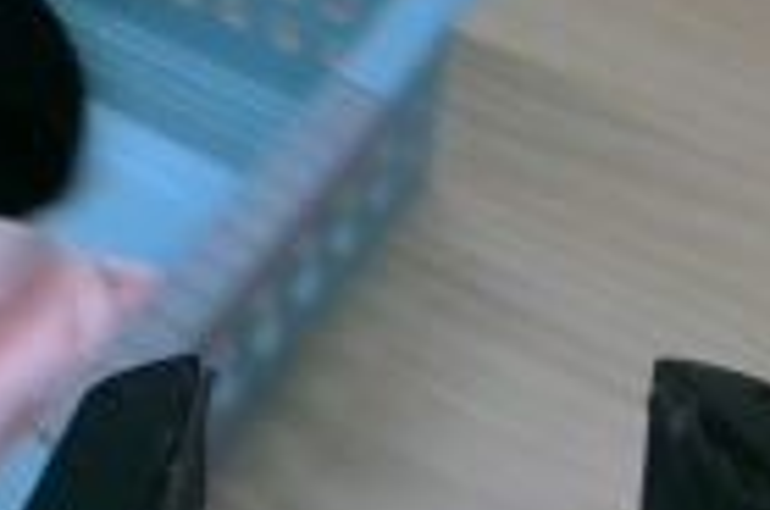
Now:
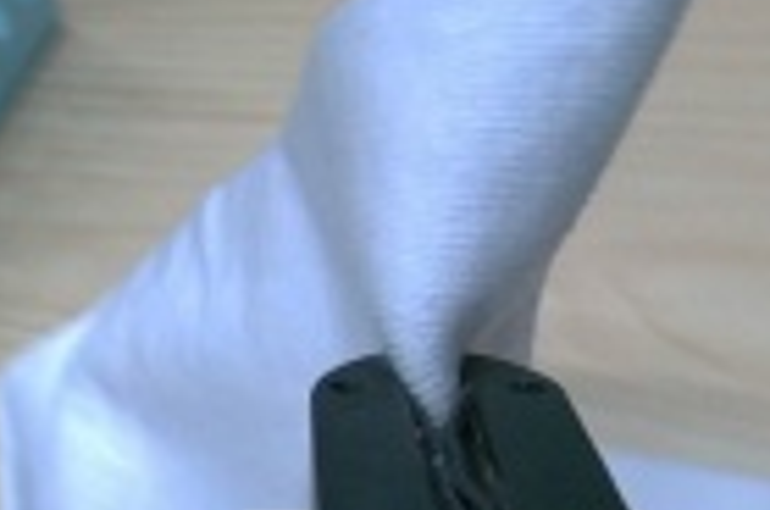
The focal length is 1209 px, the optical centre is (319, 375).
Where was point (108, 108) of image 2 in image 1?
[464, 312]
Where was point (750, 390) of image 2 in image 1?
out of view
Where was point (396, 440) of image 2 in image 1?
on the gripper
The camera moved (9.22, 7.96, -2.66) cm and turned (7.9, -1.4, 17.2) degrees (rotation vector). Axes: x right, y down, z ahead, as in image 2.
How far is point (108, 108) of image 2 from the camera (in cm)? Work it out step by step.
Same point in image 1: (464, 312)
Lens distortion: small
Without the rotation = (464, 312) rotated by (-7.9, 1.4, -17.2) degrees = (493, 432)
Disparity in x = 493 - 108 = 385 px
Pixels from centre = 493 - 319 = 174 px
Depth = (focal length × move right - pixels from centre × move ahead) / disparity = (1209 × 9.22 - 174 × (-2.66)) / 385 = (11146.98 - (-462.84)) / 385 = 11609.82 / 385 = 30.2 cm
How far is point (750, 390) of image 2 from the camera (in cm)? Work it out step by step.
Same point in image 1: out of view, so can't triangulate
Depth ≈ 21.4 cm
